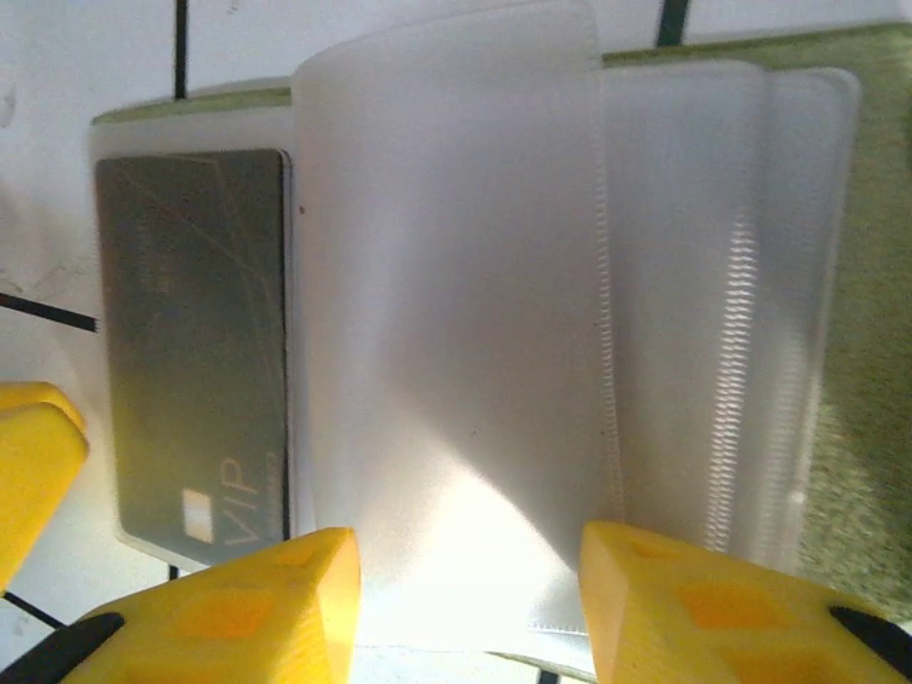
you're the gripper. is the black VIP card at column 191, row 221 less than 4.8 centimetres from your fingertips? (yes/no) No
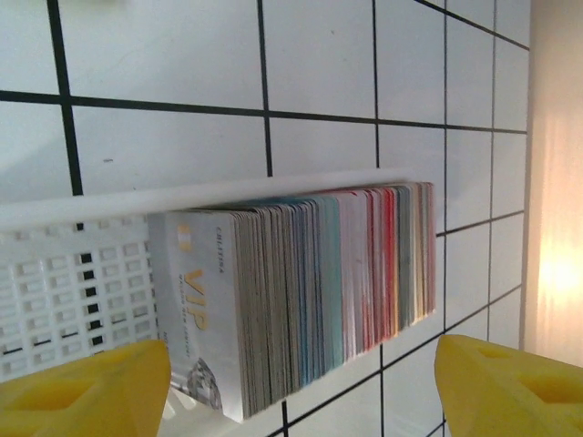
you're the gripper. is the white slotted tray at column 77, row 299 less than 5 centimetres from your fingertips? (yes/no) No
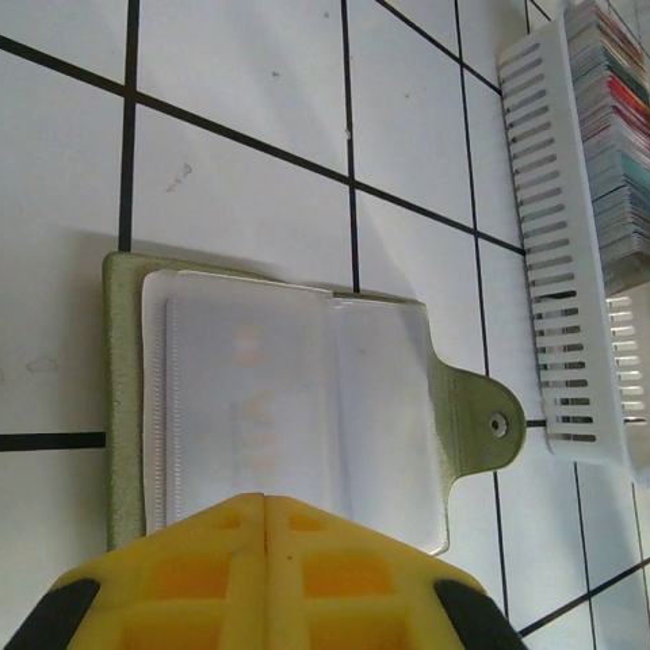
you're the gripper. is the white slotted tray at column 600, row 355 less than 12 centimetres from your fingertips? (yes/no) No
